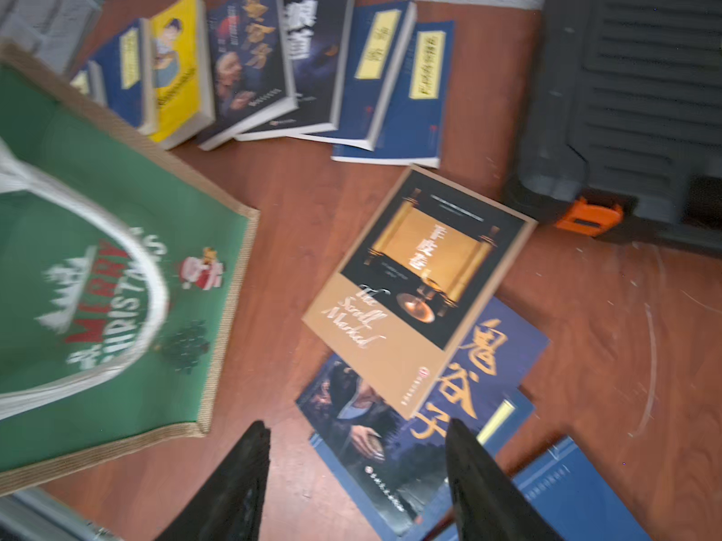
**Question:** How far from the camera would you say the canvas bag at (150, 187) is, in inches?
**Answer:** 10.2 inches.

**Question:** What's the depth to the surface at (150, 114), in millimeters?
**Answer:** 407 millimeters.

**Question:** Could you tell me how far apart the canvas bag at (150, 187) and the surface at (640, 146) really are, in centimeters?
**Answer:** 41.2 centimeters.

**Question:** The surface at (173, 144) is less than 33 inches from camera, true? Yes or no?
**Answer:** Yes.

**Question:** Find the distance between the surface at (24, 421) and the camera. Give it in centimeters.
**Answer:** 20.6 centimeters.

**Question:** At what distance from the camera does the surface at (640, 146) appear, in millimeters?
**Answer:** 248 millimeters.

